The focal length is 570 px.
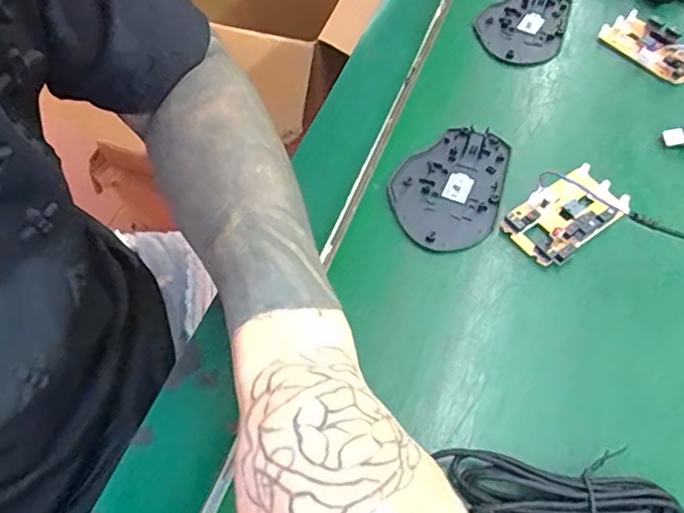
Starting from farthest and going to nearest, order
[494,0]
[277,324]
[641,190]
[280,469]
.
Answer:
[494,0] > [641,190] > [277,324] > [280,469]

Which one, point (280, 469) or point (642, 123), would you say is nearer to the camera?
point (280, 469)

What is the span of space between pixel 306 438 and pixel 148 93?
0.214m

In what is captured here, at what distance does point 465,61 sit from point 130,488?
40.3 centimetres

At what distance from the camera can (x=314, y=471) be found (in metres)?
0.206

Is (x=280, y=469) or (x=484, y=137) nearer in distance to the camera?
(x=280, y=469)

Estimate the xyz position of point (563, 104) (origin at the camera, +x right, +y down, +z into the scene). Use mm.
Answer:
(171, -117, 439)

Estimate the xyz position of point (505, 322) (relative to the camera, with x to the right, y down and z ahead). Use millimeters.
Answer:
(97, 39, 338)

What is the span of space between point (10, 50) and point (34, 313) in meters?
0.131

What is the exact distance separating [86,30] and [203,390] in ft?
0.627

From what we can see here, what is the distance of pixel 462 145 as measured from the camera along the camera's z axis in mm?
412

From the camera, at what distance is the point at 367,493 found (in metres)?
0.202

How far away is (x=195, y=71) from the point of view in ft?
1.062

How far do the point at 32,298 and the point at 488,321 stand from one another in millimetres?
252

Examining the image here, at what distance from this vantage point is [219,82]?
0.325 meters

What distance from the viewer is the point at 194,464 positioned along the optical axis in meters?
0.291

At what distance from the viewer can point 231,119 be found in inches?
12.42

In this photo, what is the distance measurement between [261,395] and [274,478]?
0.033 metres

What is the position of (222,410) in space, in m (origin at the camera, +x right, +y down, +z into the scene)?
(-0.063, 0.082, 0.302)

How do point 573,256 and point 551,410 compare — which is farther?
point 573,256

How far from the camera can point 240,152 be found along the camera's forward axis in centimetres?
30.6

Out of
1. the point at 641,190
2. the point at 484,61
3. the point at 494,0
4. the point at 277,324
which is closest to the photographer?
the point at 277,324

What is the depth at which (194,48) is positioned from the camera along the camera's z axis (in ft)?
1.081
